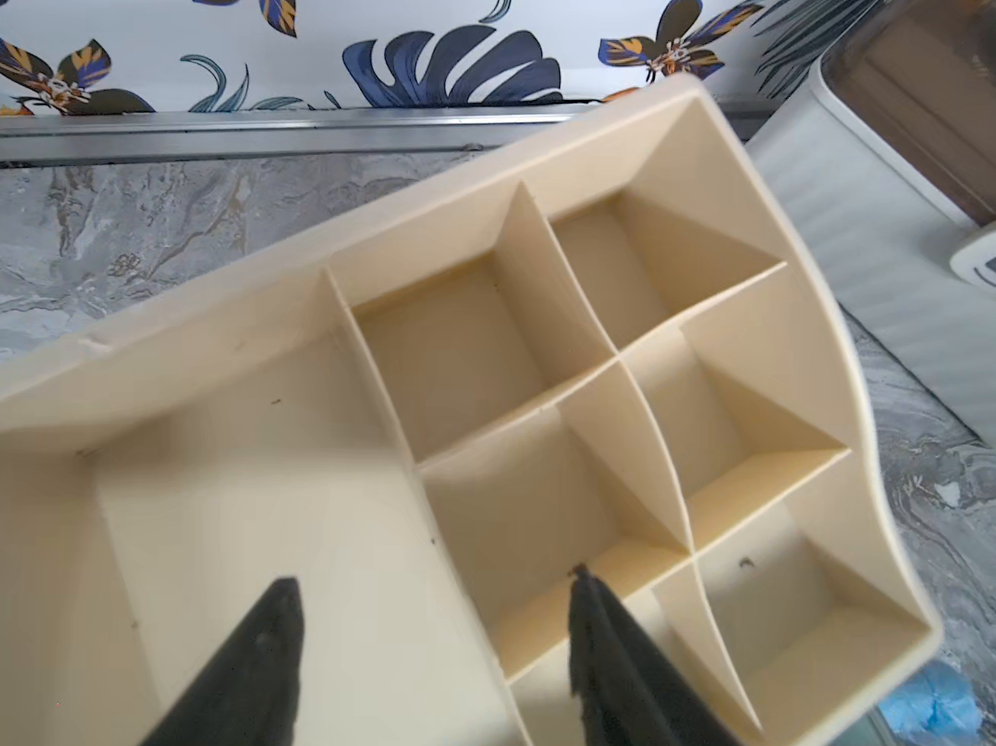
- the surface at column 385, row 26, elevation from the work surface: 6.3 centimetres
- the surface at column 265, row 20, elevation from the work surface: 7.0 centimetres
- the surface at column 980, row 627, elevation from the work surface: 0.0 centimetres
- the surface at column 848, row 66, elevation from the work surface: 14.2 centimetres
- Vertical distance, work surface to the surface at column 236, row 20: 7.0 centimetres
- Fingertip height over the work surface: 28.8 centimetres
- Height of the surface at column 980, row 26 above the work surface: 18.9 centimetres
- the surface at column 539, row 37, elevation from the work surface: 5.0 centimetres
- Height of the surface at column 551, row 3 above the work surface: 8.3 centimetres
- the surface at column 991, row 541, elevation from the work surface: 0.0 centimetres
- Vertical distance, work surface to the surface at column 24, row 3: 8.7 centimetres
